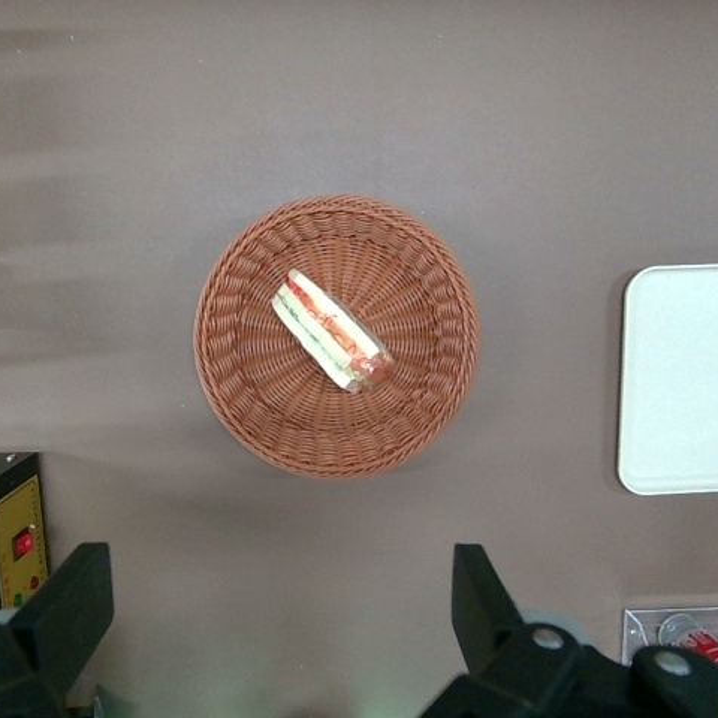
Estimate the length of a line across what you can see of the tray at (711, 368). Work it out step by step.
True size ≈ 25.3 cm
Edges: (711, 265), (711, 491)
Apparent size = 491 - 265 = 226 px
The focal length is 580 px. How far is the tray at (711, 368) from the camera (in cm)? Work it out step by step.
Depth = focal length · true size / apparent size = 580 · 25.3 / 226 = 64.9 cm
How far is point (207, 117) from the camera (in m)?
0.586
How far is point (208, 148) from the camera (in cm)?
59.1
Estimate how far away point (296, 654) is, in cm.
67.6
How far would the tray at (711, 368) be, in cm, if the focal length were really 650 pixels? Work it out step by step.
Depth = focal length · true size / apparent size = 650 · 25.3 / 226 = 72.8 cm
